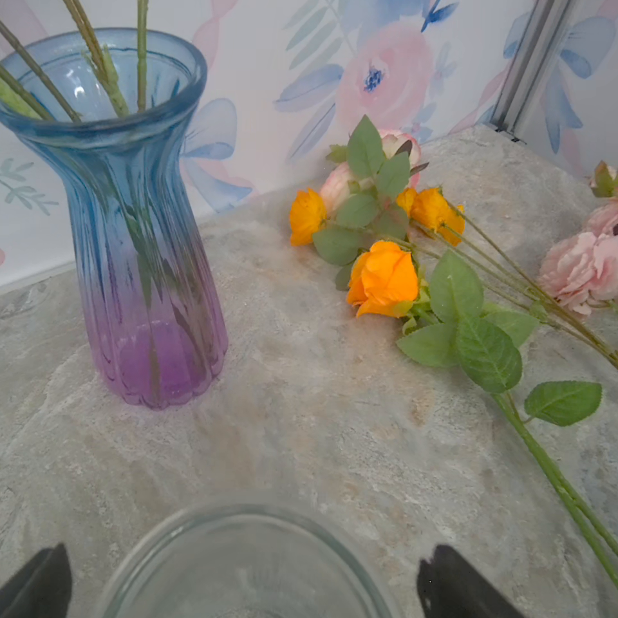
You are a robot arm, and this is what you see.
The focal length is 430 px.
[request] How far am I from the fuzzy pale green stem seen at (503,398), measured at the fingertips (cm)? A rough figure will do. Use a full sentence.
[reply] The Euclidean distance from the gripper fingertips to the fuzzy pale green stem seen at (503,398) is 31 centimeters.
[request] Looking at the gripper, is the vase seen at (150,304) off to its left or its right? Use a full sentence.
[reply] With the gripper as reference, the vase seen at (150,304) sits to the left.
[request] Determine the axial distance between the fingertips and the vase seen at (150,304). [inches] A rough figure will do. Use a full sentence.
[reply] Projected onto the approach axis, the distance from the fingertips to the vase seen at (150,304) comes to 8 inches.
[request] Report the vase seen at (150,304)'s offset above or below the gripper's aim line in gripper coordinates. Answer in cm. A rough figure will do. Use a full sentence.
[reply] The gripper's vertical error to the vase seen at (150,304), expressed in its own frame, is 3 centimeters down.
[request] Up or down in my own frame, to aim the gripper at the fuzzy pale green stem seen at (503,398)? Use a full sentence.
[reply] In the gripper frame, the vertical direction toward the fuzzy pale green stem seen at (503,398) is down.
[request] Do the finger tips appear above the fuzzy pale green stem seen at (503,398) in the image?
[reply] No.
